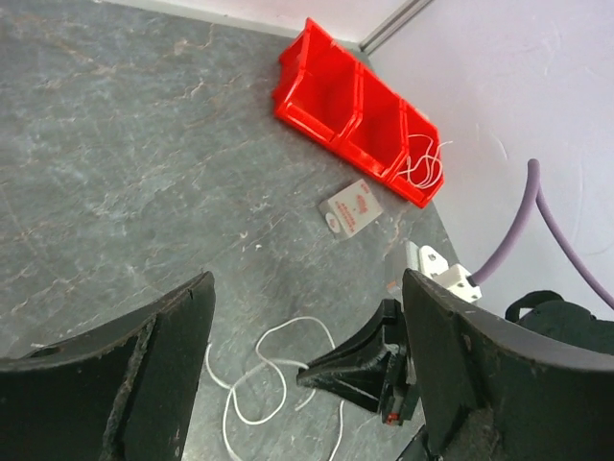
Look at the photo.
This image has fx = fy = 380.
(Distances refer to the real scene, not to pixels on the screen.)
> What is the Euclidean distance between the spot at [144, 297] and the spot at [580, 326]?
15 inches
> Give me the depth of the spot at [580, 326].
9 inches
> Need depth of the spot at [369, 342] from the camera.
12 inches
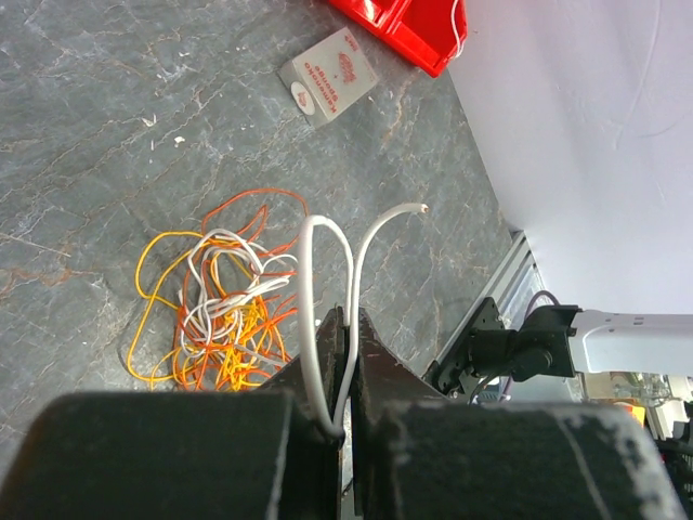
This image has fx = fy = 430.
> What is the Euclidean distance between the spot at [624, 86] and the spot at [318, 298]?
21 inches
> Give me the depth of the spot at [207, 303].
13 inches
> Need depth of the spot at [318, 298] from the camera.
17 inches
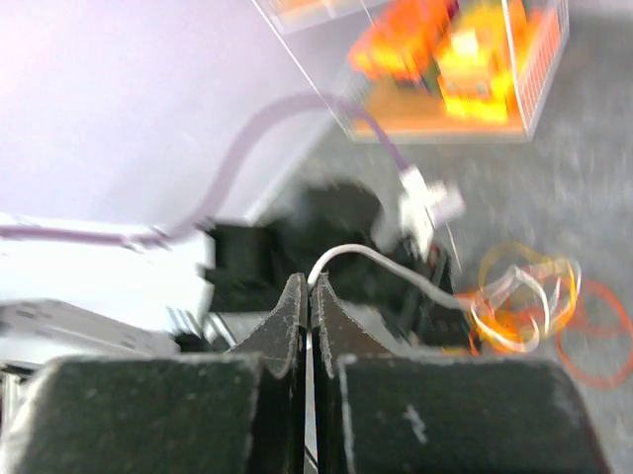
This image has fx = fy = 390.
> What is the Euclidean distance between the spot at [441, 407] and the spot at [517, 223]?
19 inches
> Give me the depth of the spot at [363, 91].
29 inches
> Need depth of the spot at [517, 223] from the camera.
18 inches
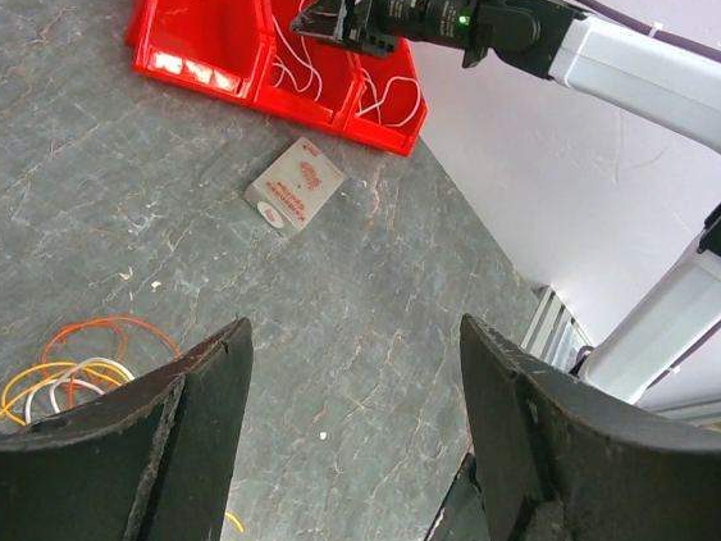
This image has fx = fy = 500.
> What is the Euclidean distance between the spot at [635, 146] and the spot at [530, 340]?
12 inches
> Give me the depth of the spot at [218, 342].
5 inches
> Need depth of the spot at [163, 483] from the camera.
3 inches
